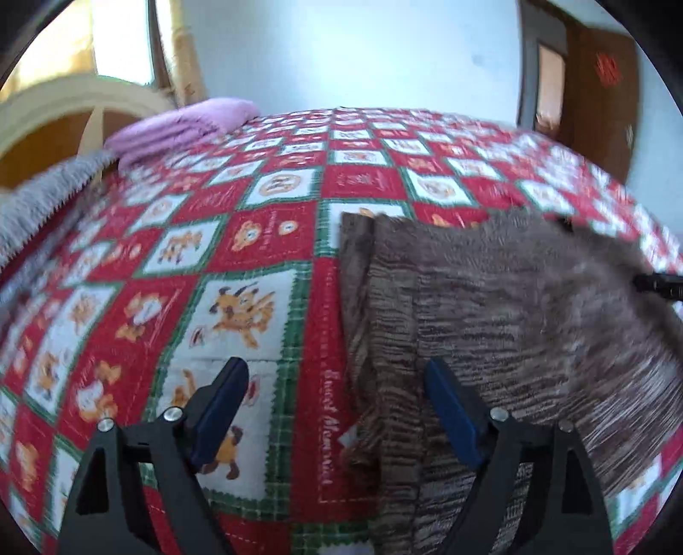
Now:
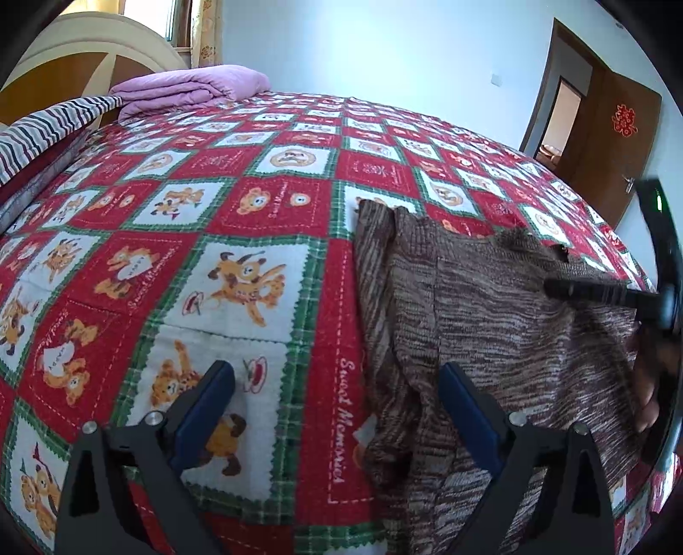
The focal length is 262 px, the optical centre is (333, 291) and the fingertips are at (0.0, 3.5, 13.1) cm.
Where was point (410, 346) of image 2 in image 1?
[387, 351]
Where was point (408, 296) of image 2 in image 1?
[384, 303]
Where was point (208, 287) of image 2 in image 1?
[210, 320]
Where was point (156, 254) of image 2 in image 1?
[164, 297]
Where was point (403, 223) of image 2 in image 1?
[380, 231]
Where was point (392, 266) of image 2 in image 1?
[370, 276]
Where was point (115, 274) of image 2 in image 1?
[132, 320]
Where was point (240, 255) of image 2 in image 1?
[237, 289]
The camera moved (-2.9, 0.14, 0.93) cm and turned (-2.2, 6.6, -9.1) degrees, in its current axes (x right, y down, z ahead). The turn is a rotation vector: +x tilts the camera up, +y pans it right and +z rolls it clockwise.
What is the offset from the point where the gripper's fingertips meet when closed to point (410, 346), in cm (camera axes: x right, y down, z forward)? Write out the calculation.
Match in image 1: (387, 351)
Lens distortion: small
With the camera's turn undone = (387, 351) rotated by (2.2, -6.6, 9.1) degrees = (347, 345)
Disparity in x = 347 - 410 = -63 px
Pixels from centre = 347 - 333 = 14 px
Depth = (focal length * move right - pixels from centre * move ahead) / disparity = (262 * (-2.9) - 14 * 0.93) / (-63) = (-759.8 - 13.02) / (-63) = -772.82 / (-63) = 12.3 cm
Right of the camera ≈ 3.8 cm
Down from the camera ≈ 2.7 cm
Offset = (right, down, depth) - fingertips = (3.8, 2.7, 12.3) - (0.0, 3.5, 13.1) = (3.8, -0.8, -0.8) cm
Between the fingers? maybe
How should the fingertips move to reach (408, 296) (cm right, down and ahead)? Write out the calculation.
Match in image 1: (384, 303)
Lens distortion: small
With the camera's turn undone = (384, 303) rotated by (2.2, -6.6, 9.1) degrees = (352, 298)
Disparity in x = 352 - 408 = -56 px
Pixels from centre = 352 - 333 = 19 px
Depth = (focal length * move right - pixels from centre * move ahead) / disparity = (262 * (-2.9) - 19 * 0.93) / (-56) = (-759.8 - 17.67) / (-56) = -777.47 / (-56) = 13.9 cm
Right of the camera = (x - centre x) * depth / focal length = (408 - 333) * 13.9 / 262 = 4.0 cm
Down from the camera = (y - centre y) * depth / focal length = (296 - 291) * 13.9 / 262 = 0.3 cm
Offset = (right, down, depth) - fingertips = (4.0, 0.3, 13.9) - (0.0, 3.5, 13.1) = (4.0, -3.2, 0.8) cm
Between the fingers? no
